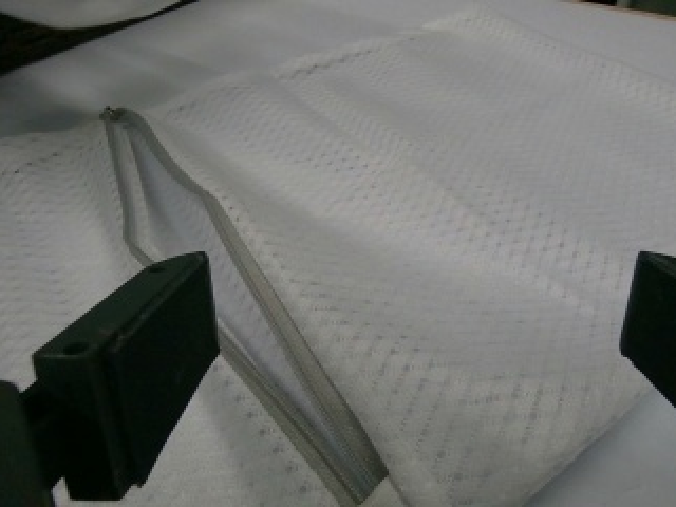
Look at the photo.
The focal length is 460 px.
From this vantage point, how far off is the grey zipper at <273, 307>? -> ~17.5 cm
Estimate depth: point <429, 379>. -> ~14.9 cm
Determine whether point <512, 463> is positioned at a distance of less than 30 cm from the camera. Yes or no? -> yes
